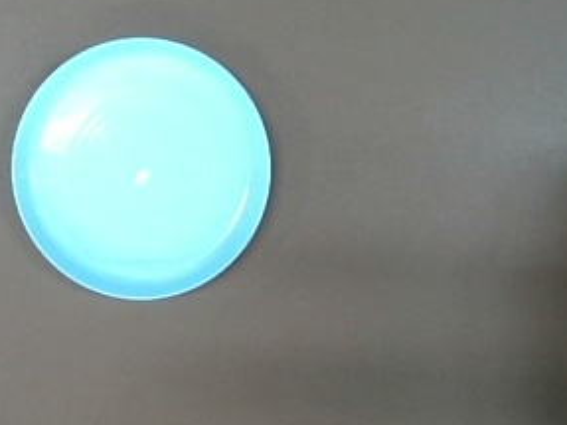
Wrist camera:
(1) How far does the camera sit from the blue plate near (113,263) in cm?
Solution: 55.6
(2) How far does the camera sit from the spot at pixel (87,93) in cm?
Solution: 54.4
(3) How far does the camera sit from the spot at pixel (326,340) in cm?
Solution: 58.8
(4) How far does the camera sit from the spot at pixel (494,180) in cm?
Solution: 60.0
(5) How far does the camera sit from the spot at pixel (380,60) in cm?
Solution: 58.2
(6) How far does the camera sit from the spot at pixel (518,358) in cm?
Solution: 61.0
(7) For this image, determine the depth of the spot at pixel (324,252). Report lengths in cm.
Solution: 58.4
